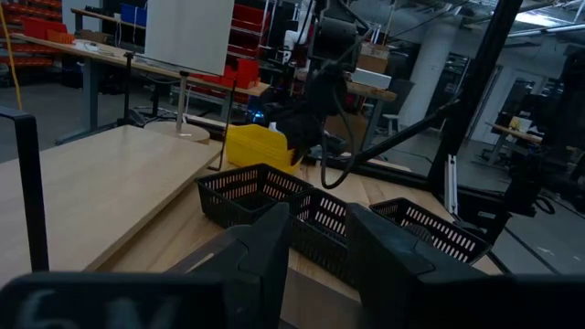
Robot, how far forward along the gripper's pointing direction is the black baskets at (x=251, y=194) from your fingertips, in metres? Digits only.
0.386
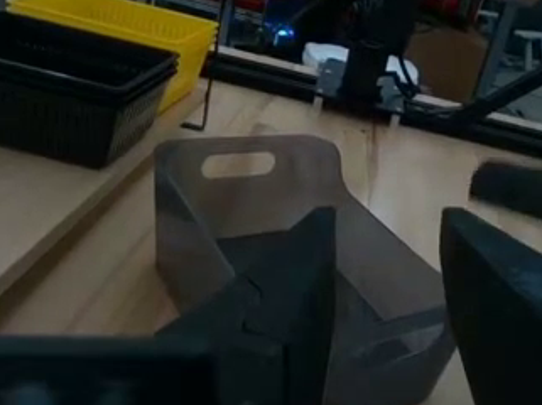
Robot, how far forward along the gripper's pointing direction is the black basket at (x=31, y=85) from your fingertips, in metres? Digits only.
0.236
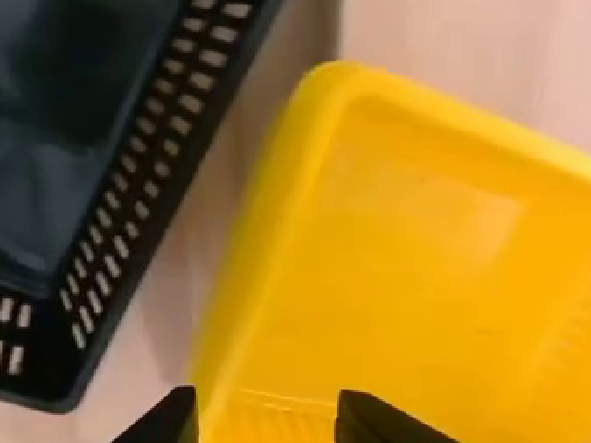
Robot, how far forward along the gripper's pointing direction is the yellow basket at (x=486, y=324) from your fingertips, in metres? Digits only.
0.155
